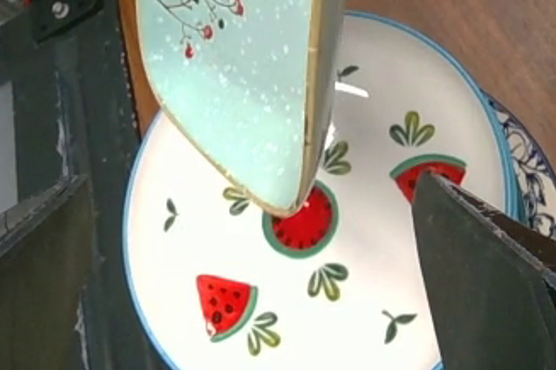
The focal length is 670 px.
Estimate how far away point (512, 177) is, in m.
0.289
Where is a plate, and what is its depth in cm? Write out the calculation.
Location: (295, 319)
Opposite edges: (146, 331), (503, 140)
Span in the image = sqrt((503 - 146)^2 + (331 - 140)^2) = 405 px
Real span: about 19.9 cm
Depth = focal length * real span / span in the image = 670 * 19.9 / 405 = 32.9 cm
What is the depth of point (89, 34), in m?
0.533
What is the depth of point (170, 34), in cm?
26.7
